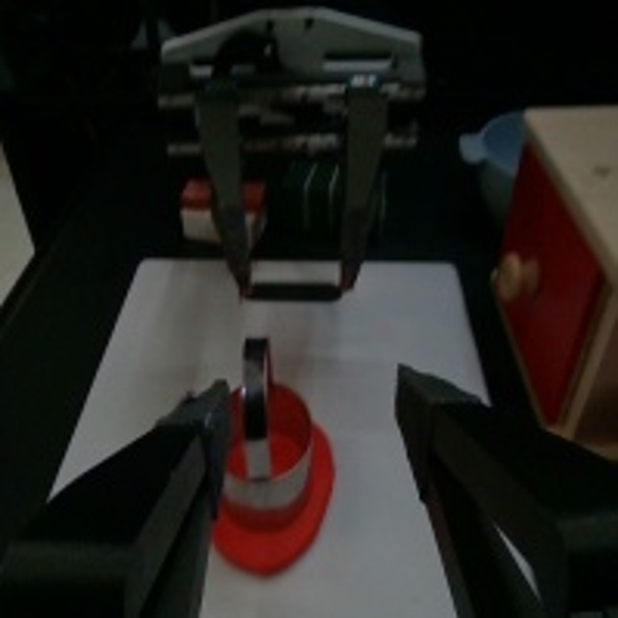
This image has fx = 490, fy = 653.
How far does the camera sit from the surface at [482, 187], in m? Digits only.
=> 0.49
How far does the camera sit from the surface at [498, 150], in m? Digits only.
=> 0.51
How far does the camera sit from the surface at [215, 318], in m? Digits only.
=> 0.41
